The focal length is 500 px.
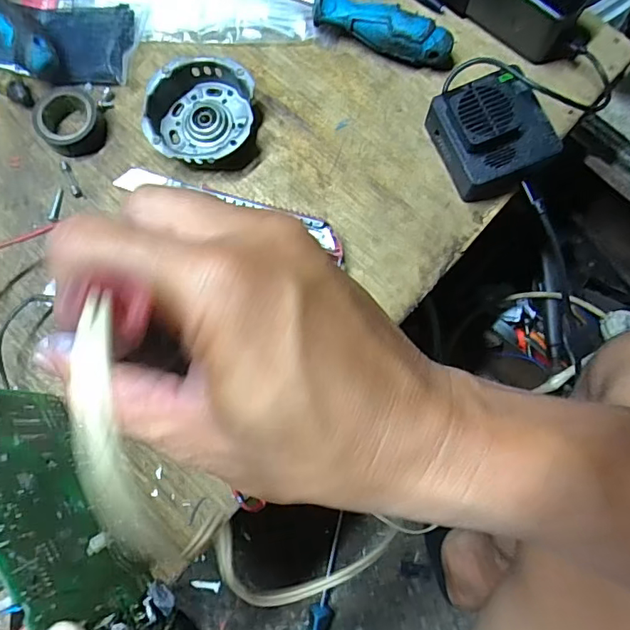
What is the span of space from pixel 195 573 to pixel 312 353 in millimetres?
634

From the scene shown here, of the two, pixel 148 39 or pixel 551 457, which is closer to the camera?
pixel 551 457

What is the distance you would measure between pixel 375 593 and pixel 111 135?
60.9 cm

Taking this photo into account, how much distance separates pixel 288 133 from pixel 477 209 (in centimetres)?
16.0

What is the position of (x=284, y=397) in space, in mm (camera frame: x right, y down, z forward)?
(-8, 21, 129)

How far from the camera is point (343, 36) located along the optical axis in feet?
1.348

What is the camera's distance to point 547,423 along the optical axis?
155mm

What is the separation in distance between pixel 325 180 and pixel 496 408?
0.277 metres

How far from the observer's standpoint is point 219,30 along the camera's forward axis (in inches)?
16.23

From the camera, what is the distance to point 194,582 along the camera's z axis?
25.70 inches

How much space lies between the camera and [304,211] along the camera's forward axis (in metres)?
0.389

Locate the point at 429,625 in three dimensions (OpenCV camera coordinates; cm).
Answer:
(14.6, 39.5, 63.7)

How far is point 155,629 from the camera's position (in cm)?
29.7

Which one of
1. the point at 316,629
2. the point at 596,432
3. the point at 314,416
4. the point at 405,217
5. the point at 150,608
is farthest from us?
the point at 316,629

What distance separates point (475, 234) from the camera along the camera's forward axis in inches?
15.10

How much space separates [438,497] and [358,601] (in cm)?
59.5

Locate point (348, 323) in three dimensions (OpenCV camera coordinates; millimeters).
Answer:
(10, 3, 144)

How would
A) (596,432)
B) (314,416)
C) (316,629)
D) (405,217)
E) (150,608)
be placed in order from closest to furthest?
(314,416), (596,432), (150,608), (405,217), (316,629)

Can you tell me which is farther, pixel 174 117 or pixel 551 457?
pixel 174 117

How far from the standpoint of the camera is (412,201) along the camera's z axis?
15.33 inches

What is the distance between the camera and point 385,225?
38.7cm

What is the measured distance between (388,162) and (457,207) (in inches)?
2.56
